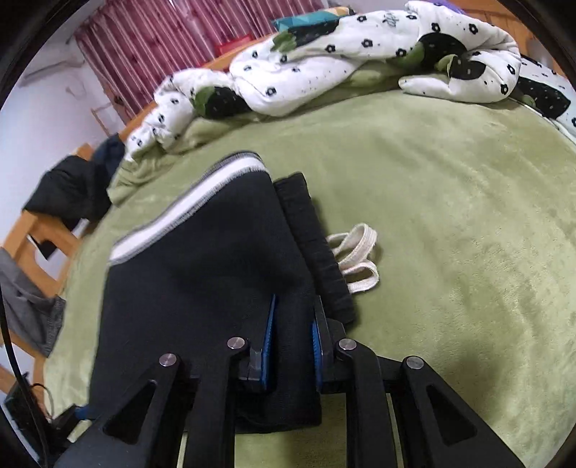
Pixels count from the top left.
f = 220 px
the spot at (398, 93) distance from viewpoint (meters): 0.37
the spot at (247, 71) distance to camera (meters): 0.47
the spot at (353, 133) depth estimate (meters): 0.31
